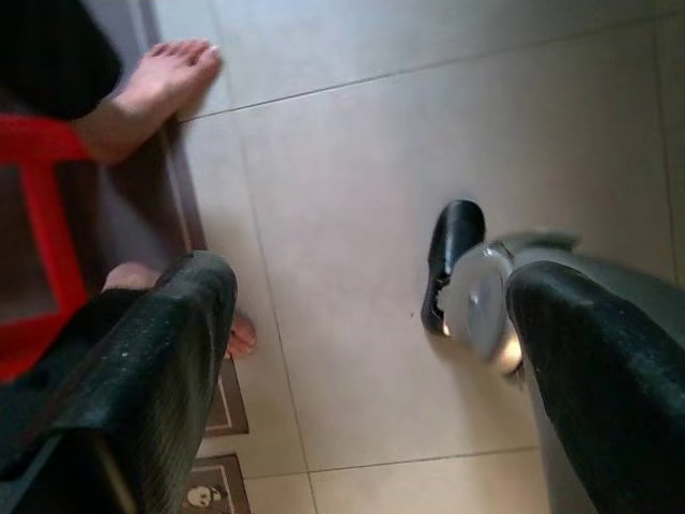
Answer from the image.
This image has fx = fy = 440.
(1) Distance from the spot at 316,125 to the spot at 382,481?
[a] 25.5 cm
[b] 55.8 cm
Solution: b
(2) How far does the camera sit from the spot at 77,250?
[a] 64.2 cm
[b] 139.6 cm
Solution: a
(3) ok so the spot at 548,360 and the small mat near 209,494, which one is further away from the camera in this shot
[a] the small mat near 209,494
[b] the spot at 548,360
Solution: a
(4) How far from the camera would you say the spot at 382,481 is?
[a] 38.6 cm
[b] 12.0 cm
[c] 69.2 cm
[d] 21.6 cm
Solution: c
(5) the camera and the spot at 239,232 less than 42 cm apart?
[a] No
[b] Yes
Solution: a
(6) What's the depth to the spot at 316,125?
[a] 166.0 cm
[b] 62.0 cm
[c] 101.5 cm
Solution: b
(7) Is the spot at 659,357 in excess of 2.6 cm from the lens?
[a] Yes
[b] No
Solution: a
